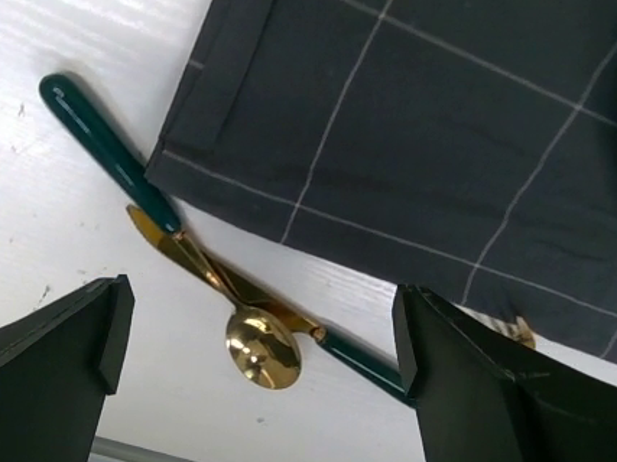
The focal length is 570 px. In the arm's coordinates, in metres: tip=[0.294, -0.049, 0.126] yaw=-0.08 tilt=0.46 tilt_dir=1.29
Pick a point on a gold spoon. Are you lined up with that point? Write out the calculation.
Gold spoon: pixel (262, 351)
Spot straight below the gripper: (245, 166)
Offset right in the picture ≈ 0.006 m
Offset up in the picture ≈ -0.092 m
Picture right, in the arm's axes = (cos(yaw), sin(yaw)) = (cos(-0.08), sin(-0.08)) = (0.997, -0.080)
Picture up, in the arm's axes = (-sin(yaw), cos(yaw)) = (0.080, 0.997)
Move = offset right * picture right + offset up * picture up = 0.006 * (0.997, -0.080) + (-0.092) * (0.080, 0.997) = (-0.001, -0.092) m
Target = tip + move = (0.294, -0.049) + (-0.001, -0.092) = (0.293, -0.141) m
Length of the move = sqrt((-0.001)^2 + (-0.092)^2) = 0.092 m
Lined up (within 0.02 m)? 0.092 >= 0.02, so no
